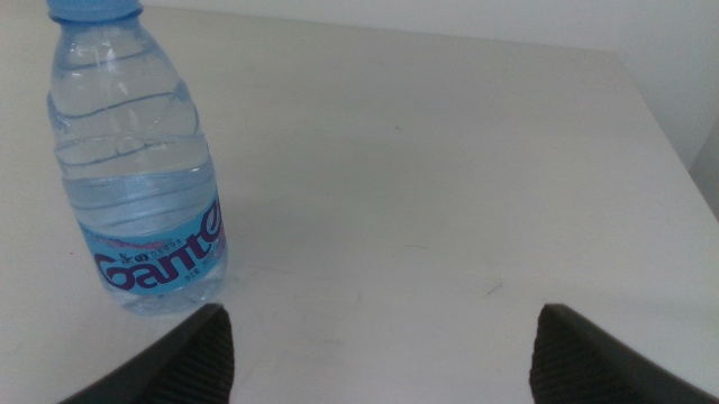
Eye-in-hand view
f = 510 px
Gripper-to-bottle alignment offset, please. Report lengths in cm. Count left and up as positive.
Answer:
[9.9, 2.1]
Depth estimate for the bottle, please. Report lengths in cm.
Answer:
20.4
